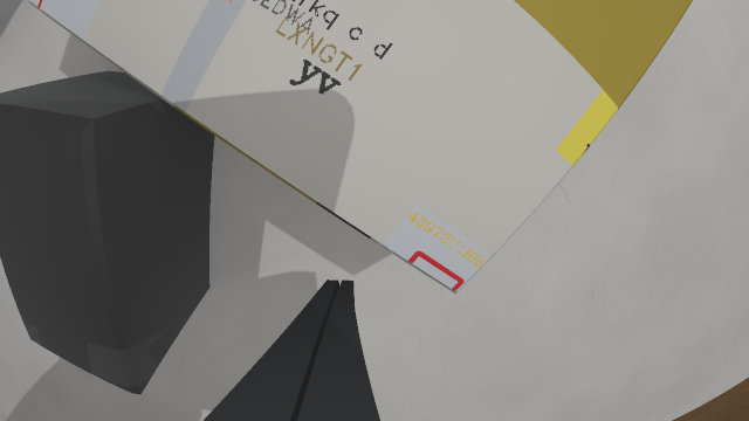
How far apart are the jaw tips and the block at x=103, y=220, in centimetres? Roughly is fine. Number only.
5
The spot at pixel x=36, y=402, relative to the gripper: left side or right side?
left
fingertips to the spot at pixel x=673, y=43 under 7 centimetres? True or false?
false
offset fingertips→the spot at pixel x=668, y=166, gripper frame, all three axes
[centimetres] Roughly is fine. Number only. Positive means right and down and forward.
(9, -3, 1)
Depth reading at the spot at pixel x=36, y=402, in centimetres? Roughly is fine. Number only.
16
Find the gripper-frame vertical offset from the pointing axis to the spot at pixel x=36, y=402. [centimetres] Roughly is fine. Number only. Count down as positive.
14
